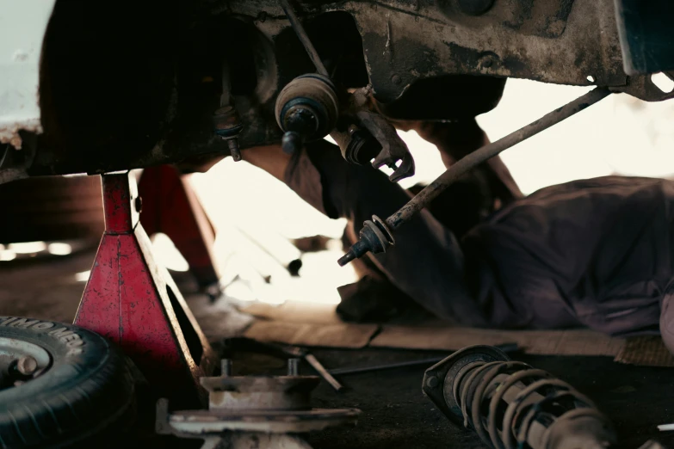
1. Is the separation between the red jack stand at [143, 302] and the camera under 4 metres?
[1] No
[2] Yes
2
2. Is the separation between the spot at [125, 226] and the camera under 2 metres?
[1] Yes
[2] No
1
3. Is the separation between the hand tool on ground at [411, 362] and the camera under 1 metre?
[1] Yes
[2] No
2
4. Is the separation between the spot at [117, 329] and the camera under 0.8 metres?
[1] Yes
[2] No
2
